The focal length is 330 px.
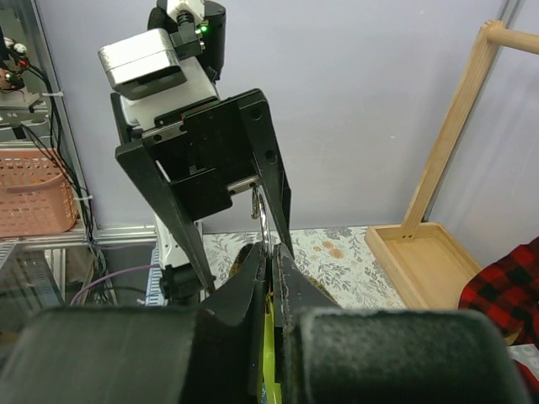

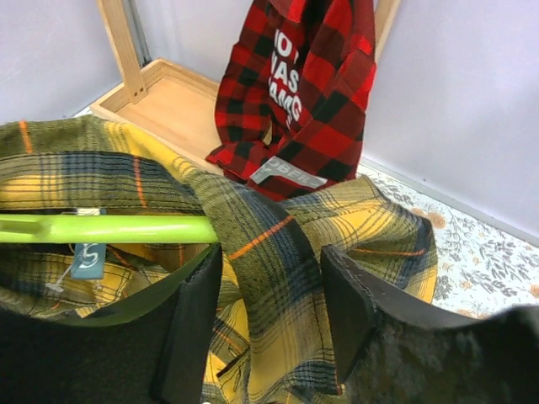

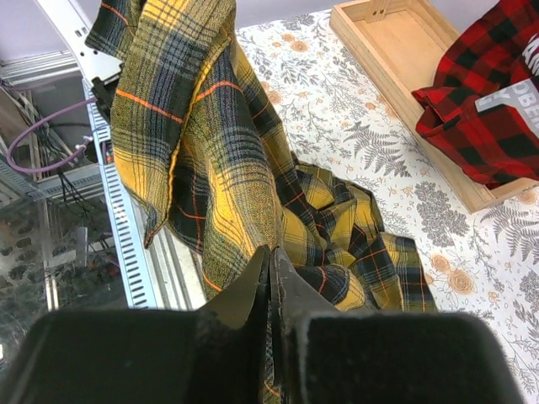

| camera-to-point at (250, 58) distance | 75.5 centimeters |
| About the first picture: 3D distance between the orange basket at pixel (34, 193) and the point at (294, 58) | 69.7 centimeters |
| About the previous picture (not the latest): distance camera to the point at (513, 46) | 49.3 centimeters |
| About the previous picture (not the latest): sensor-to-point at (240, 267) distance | 12.3 centimeters |
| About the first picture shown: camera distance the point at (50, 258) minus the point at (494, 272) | 11.2 centimeters |
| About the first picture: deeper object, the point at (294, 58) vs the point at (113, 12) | the point at (294, 58) |
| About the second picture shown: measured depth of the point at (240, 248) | 12.4 centimeters |
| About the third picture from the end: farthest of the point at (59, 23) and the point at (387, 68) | the point at (387, 68) |
